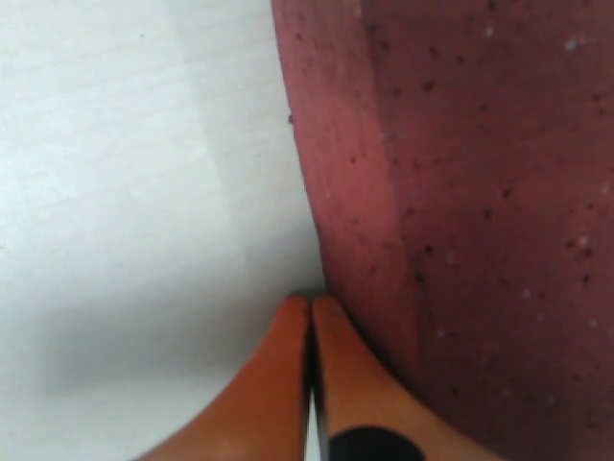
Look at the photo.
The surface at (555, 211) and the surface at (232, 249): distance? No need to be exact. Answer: 7 centimeters or so.
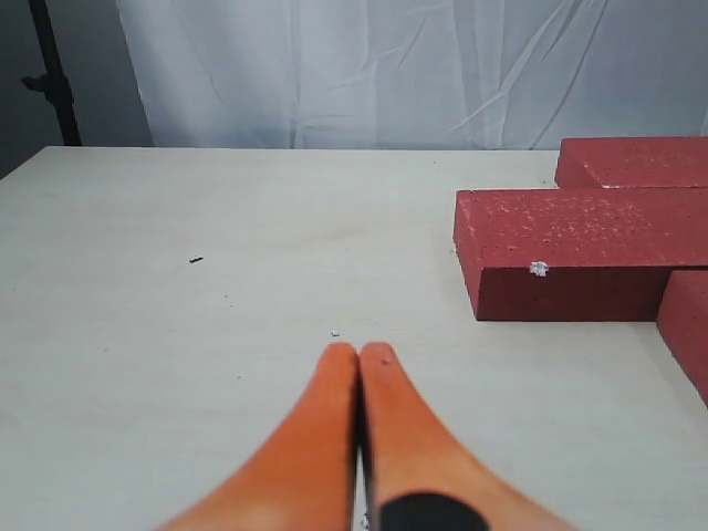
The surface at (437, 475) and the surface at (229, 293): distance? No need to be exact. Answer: 38 centimeters or so.
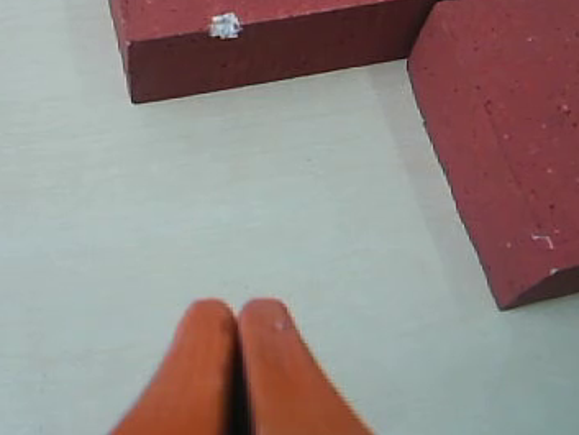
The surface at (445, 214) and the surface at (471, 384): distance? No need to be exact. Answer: 7 centimeters or so.
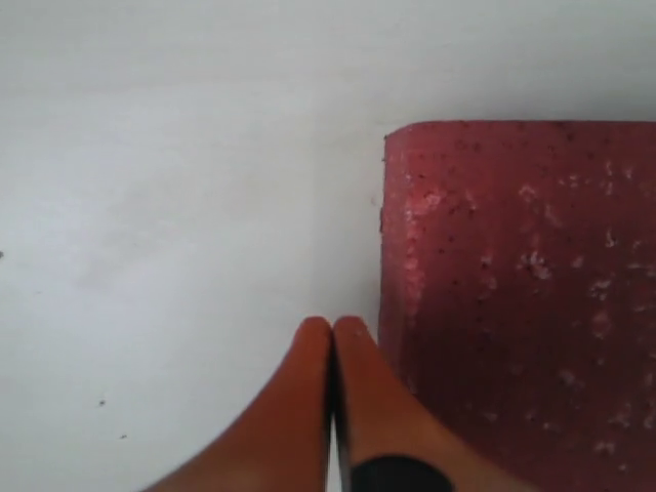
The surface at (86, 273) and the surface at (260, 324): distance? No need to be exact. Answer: 6 centimeters or so.
